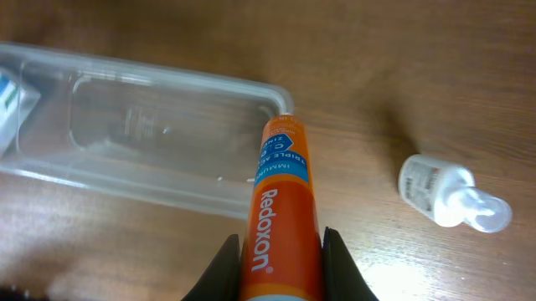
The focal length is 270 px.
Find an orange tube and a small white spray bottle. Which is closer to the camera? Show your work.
Orange tube: at (280, 192), depth ≈ 9.5 cm
Small white spray bottle: at (449, 196), depth ≈ 25.1 cm
Compare the depths: 9.5 < 25.1
Answer: orange tube
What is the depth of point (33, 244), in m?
0.408
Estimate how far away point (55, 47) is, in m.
0.373
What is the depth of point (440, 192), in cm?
25.8
